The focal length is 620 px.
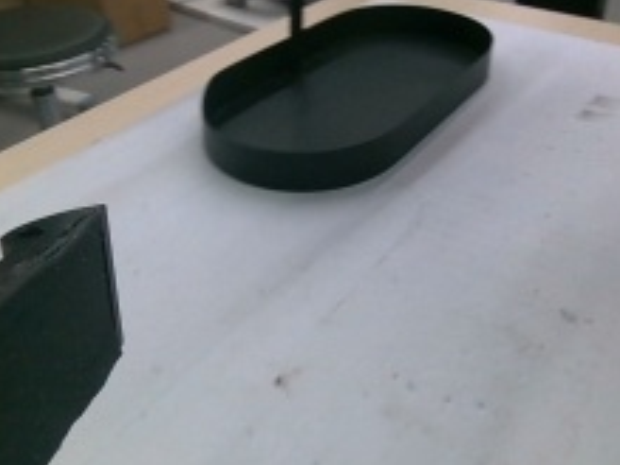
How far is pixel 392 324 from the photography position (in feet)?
1.000

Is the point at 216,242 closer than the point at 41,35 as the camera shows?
Yes

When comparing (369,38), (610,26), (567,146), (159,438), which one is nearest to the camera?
(159,438)

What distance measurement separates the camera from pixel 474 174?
0.405m

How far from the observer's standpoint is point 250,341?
30.1 centimetres

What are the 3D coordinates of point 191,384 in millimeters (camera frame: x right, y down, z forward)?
(-53, 68, 283)

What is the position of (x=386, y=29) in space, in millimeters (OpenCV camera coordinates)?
(77, -203, 602)

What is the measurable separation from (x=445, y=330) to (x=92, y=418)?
0.539ft

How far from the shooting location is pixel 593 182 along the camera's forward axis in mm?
392

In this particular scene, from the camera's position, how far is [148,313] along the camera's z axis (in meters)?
0.319

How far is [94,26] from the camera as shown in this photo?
118.5cm

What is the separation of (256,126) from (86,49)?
82.2cm

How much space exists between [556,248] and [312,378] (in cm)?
16.3

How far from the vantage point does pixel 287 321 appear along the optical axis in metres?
0.309

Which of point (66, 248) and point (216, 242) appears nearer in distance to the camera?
point (66, 248)

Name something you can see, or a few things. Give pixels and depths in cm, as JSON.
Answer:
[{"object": "tray", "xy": [343, 157], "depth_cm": 38.2}]

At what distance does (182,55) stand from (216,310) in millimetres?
2052

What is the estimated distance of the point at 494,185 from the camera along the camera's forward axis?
392 millimetres
